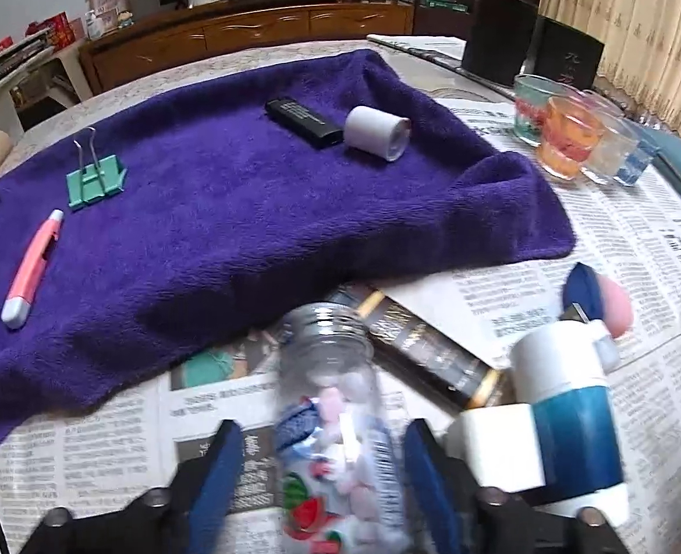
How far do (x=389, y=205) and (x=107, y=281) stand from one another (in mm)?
140

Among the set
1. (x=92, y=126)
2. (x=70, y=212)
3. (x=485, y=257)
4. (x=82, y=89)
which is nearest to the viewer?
(x=485, y=257)

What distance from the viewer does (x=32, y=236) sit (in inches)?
7.03

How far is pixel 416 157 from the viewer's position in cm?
21.7

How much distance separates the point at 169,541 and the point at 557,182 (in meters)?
0.294

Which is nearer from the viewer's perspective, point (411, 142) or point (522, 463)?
point (522, 463)

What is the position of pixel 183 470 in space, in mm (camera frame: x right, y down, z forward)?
(-40, 47, 74)

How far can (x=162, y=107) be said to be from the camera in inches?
9.22

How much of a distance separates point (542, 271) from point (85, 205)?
0.282m

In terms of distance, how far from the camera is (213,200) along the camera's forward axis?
7.44 inches

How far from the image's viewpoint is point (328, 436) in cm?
8.5

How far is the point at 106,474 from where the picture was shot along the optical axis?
100mm

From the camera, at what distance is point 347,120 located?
20.7 centimetres

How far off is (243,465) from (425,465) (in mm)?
63

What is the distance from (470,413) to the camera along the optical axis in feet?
0.324

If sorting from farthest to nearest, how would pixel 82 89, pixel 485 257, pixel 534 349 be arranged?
pixel 82 89 → pixel 485 257 → pixel 534 349

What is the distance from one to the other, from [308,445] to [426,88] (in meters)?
0.348

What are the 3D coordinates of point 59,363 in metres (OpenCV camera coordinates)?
(-0.104, 0.027, 0.100)

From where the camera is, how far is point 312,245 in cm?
12.6

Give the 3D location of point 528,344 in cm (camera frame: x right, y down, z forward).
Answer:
(6.6, 2.1, 11.1)

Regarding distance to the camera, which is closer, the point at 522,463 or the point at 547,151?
the point at 522,463

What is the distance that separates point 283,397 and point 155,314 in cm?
5.6

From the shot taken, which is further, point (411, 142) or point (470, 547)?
point (411, 142)
